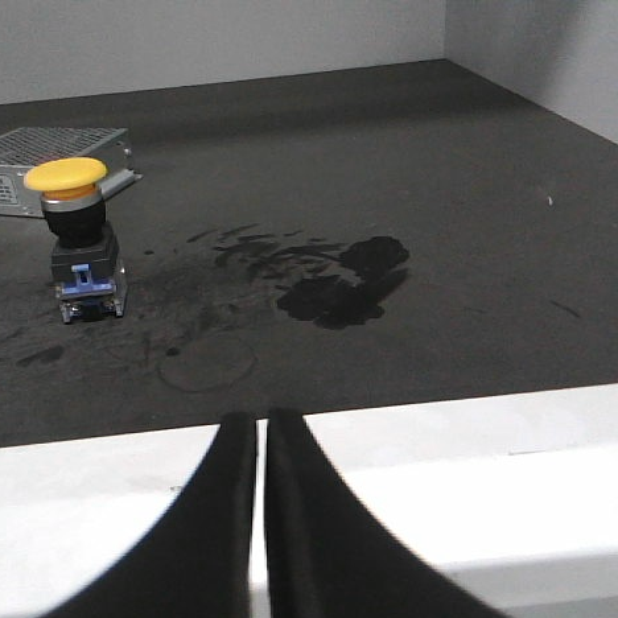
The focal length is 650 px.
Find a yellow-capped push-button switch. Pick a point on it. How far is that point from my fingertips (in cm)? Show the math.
Where the fingertips would meet: at (259, 459), depth ≈ 12.0 cm
Yellow-capped push-button switch: at (68, 178), depth ≈ 30.3 cm
Forward = object depth - fingertip depth = 30.3 - 12.0 = 18.3 cm
Right of the fingertips ≈ -8.8 cm
Down from the fingertips ≈ -8.4 cm
Total distance = √(forward² + right² + down²) = √(18.3² + (-8.8)² + (-8.4)²) = 22.0 cm
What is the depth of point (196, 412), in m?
0.263
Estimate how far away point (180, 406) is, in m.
0.267
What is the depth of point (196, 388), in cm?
27.6
